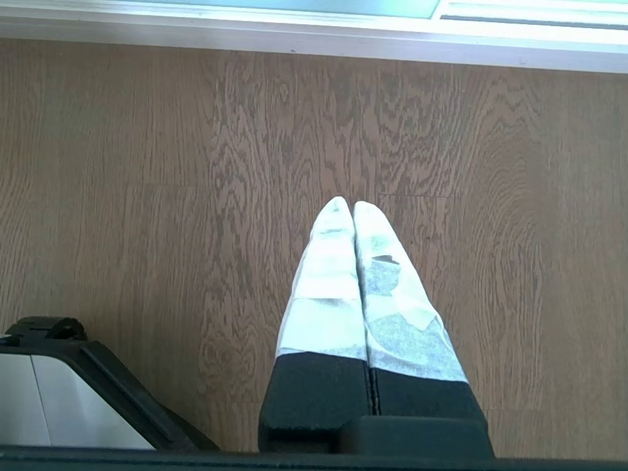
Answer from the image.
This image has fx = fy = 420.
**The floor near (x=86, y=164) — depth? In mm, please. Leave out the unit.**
649

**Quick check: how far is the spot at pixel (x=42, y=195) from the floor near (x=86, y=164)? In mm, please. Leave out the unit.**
80

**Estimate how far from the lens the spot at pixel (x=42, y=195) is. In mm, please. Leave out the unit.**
642

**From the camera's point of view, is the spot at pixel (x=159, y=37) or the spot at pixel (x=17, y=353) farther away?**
spot at pixel (x=159, y=37)

